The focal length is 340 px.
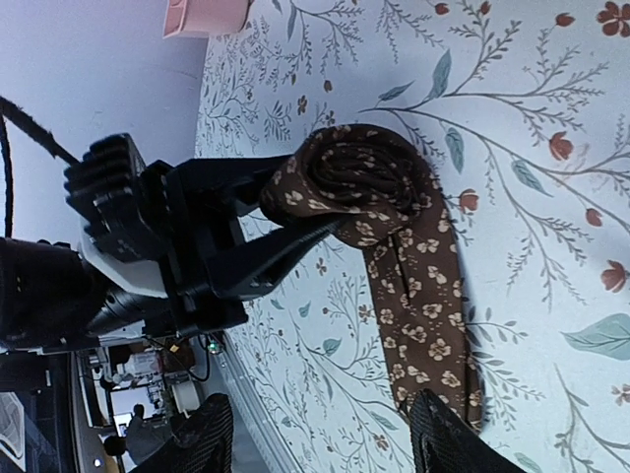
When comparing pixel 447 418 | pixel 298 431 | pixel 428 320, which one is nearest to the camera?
pixel 447 418

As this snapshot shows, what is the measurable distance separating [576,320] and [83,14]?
763mm

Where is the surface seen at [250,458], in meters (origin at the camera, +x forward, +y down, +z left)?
(0.540, 0.432, 0.127)

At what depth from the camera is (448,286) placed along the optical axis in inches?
6.20

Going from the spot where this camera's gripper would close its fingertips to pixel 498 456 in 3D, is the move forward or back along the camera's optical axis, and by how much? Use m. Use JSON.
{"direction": "back", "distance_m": 0.040}

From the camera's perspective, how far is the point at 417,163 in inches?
6.74

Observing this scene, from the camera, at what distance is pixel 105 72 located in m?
0.506

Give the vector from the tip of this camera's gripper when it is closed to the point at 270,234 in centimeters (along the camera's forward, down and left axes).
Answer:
(6.9, -5.2, 2.4)

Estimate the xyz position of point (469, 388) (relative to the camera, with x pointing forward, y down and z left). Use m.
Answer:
(0.148, 0.079, -0.078)

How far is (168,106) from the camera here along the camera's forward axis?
1.994ft

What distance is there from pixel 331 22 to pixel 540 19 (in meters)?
0.165

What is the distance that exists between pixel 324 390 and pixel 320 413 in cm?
3.2

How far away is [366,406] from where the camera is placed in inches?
9.09

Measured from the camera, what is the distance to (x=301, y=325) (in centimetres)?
30.5

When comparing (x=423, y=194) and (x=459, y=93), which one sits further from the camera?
(x=423, y=194)

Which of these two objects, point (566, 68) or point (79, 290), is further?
point (79, 290)

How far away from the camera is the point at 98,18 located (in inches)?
17.47

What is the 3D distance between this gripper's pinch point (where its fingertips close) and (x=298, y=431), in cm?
29.8

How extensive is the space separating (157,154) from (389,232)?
623mm

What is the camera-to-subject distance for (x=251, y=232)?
1.249 feet

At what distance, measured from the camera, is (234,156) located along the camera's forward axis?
422mm

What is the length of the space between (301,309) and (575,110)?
10.30 inches

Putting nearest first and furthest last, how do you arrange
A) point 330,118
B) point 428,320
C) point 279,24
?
point 428,320 → point 330,118 → point 279,24

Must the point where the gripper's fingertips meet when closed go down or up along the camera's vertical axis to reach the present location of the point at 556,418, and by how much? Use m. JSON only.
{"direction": "down", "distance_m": 0.031}

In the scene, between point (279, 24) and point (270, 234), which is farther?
point (279, 24)

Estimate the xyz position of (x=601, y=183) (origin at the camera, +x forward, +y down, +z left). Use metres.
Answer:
(0.094, -0.019, -0.108)

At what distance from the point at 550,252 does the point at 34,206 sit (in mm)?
808
